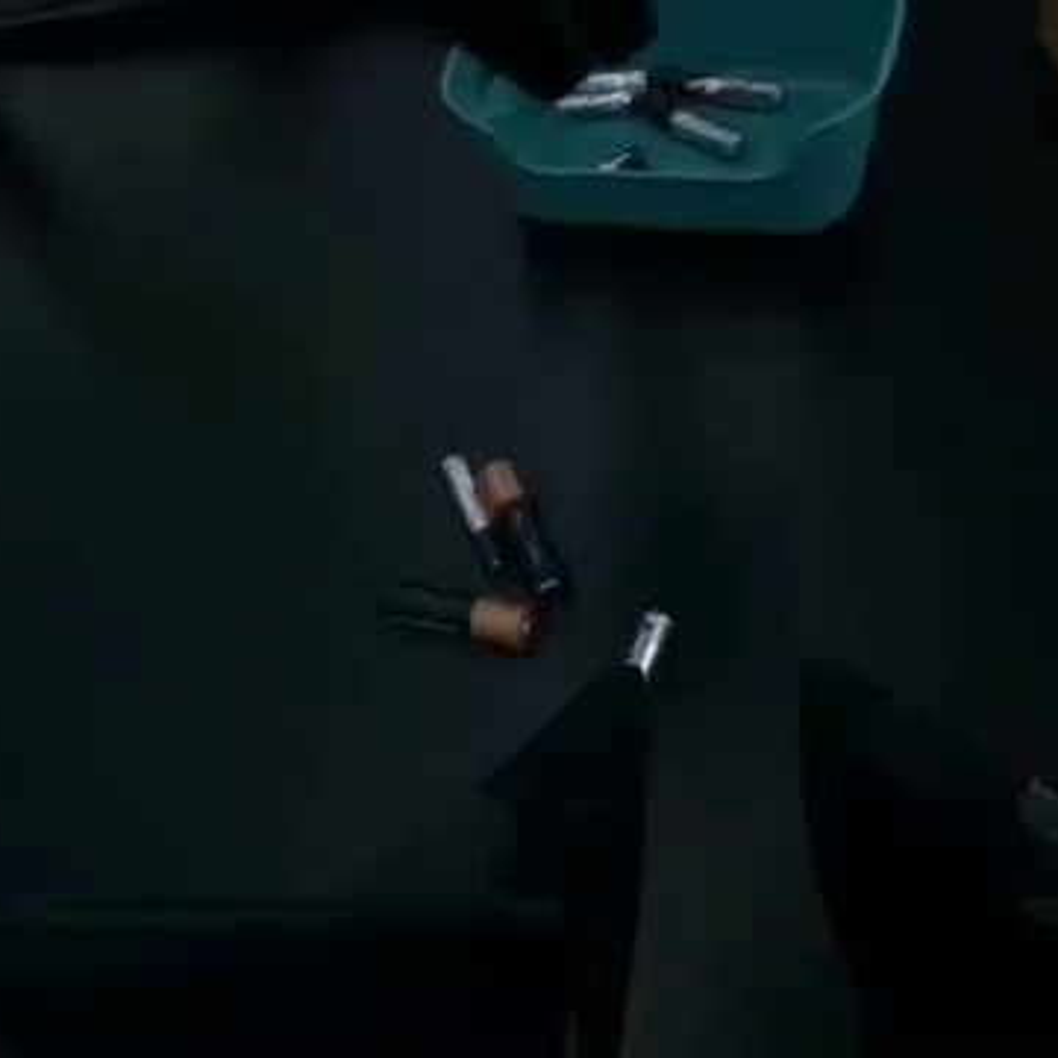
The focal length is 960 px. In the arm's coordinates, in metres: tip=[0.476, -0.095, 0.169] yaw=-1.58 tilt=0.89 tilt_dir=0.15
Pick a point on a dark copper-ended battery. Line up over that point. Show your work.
Dark copper-ended battery: at (498, 621)
Spot straight below the gripper: (779, 907)
Error right in the image ≈ -0.078 m
Error up in the image ≈ 0.082 m
Image right, in the arm's axes = (cos(yaw), sin(yaw)) = (cos(-1.58), sin(-1.58)) = (-0.009, -1.000)
Image up, in the arm's axes = (-sin(yaw), cos(yaw)) = (1.000, -0.009)
Move = error right * image right + error up * image up = -0.078 * (-0.009, -1.000) + 0.082 * (1.000, -0.009) = (0.083, 0.077) m
New position = tip + move = (0.476, -0.095) + (0.083, 0.077) = (0.559, -0.018) m
Length of the move = sqrt(0.083^2 + 0.077^2) = 0.113 m
Lined up already (within 0.02 m)? 0.113 >= 0.02, so no
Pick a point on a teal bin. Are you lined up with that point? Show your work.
Teal bin: at (818, 45)
Spot straight below the gripper: (779, 907)
Error right in the image ≈ 0.040 m
Error up in the image ≈ 0.304 m
Image right, in the arm's axes = (cos(yaw), sin(yaw)) = (cos(-1.58), sin(-1.58)) = (-0.009, -1.000)
Image up, in the arm's axes = (-sin(yaw), cos(yaw)) = (1.000, -0.009)
Move = error right * image right + error up * image up = 0.040 * (-0.009, -1.000) + 0.304 * (1.000, -0.009) = (0.304, -0.043) m
New position = tip + move = (0.476, -0.095) + (0.304, -0.043) = (0.780, -0.138) m
Length of the move = sqrt(0.304^2 + (-0.043)^2) = 0.307 m
Lined up (within 0.02 m)? 0.307 >= 0.02, so no
